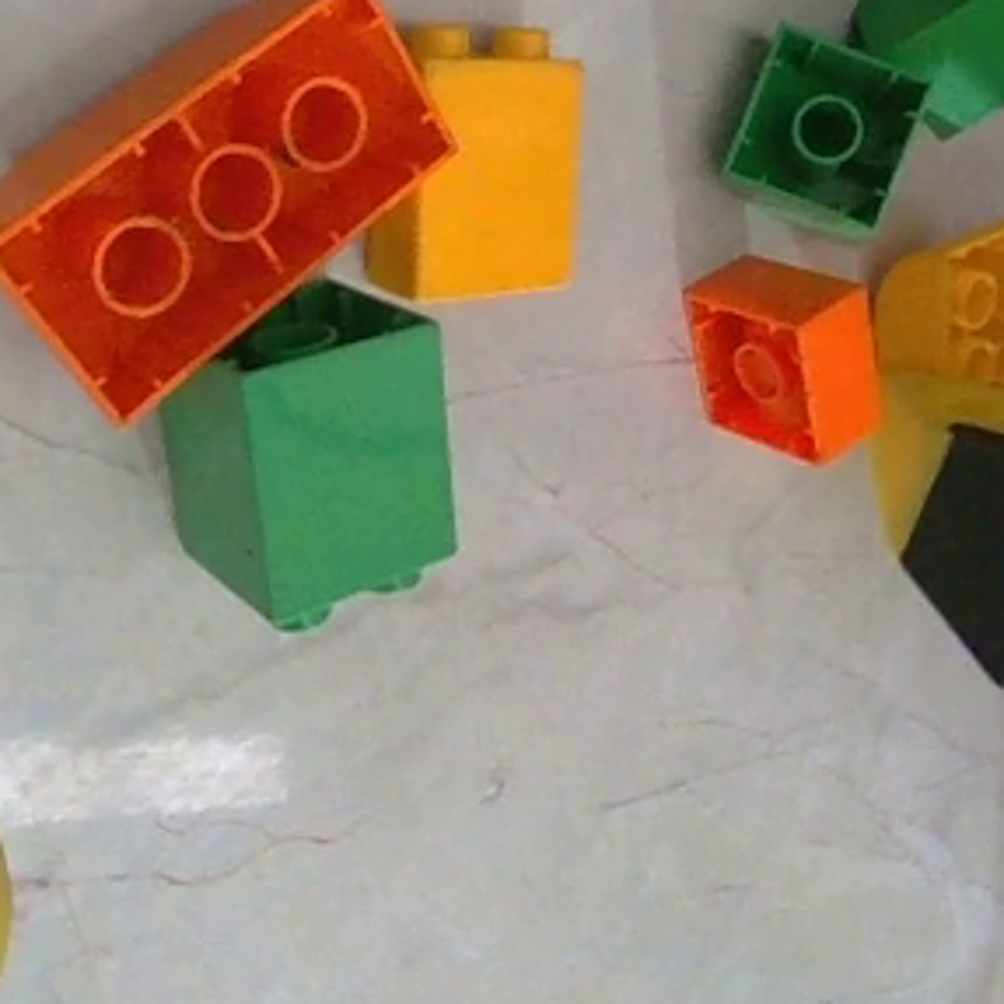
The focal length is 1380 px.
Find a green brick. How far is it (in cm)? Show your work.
Position in the image: (309, 463)
Edges: (168, 470), (446, 439)
Size in pixels = √((446 - 168)² + (470 - 439)²) = 280 px
Actual size ≈ 4.2 cm
Depth = focal length · actual size / size in pixels = 1380 · 4.2 / 280 = 20.7 cm
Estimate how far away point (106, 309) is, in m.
0.180
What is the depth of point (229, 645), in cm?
22.6
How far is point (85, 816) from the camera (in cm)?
21.6
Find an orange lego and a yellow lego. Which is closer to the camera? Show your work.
Orange lego: at (215, 176), depth ≈ 18.9 cm
Yellow lego: at (488, 229), depth ≈ 22.1 cm
Comparison: 18.9 < 22.1
Closer to the camera: orange lego
